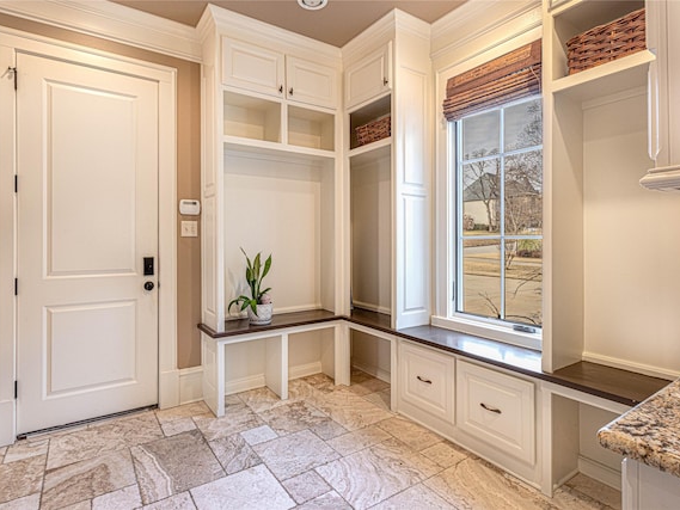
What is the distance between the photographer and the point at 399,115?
8.43 feet

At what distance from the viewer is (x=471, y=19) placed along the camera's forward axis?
95.5 inches

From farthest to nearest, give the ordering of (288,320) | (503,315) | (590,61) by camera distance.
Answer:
1. (288,320)
2. (503,315)
3. (590,61)

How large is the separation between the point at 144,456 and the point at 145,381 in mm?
671

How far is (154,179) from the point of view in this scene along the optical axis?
8.55 ft

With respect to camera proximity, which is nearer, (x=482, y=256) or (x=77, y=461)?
(x=77, y=461)

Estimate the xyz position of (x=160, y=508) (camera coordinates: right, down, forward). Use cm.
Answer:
(-80, 112, 164)

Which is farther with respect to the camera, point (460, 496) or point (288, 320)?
point (288, 320)

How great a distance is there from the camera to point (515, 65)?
214 cm

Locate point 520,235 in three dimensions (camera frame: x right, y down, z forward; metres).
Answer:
(1.09, -0.12, 2.28)

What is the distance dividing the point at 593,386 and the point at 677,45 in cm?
129

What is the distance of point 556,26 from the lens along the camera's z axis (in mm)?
1762

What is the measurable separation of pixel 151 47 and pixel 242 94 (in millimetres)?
697

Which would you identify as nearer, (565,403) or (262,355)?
(565,403)

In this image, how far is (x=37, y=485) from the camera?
1.79 m

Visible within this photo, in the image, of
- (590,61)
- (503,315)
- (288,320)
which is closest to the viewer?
(590,61)

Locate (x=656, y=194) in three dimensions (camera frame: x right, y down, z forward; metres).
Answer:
(1.43, -0.28, 1.71)

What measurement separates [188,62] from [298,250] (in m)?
1.65

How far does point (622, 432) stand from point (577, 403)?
5.01 ft

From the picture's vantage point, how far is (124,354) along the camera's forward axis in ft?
8.29

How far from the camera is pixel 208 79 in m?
2.61

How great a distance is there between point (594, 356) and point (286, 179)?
2.44 metres

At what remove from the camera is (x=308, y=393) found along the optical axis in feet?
9.57
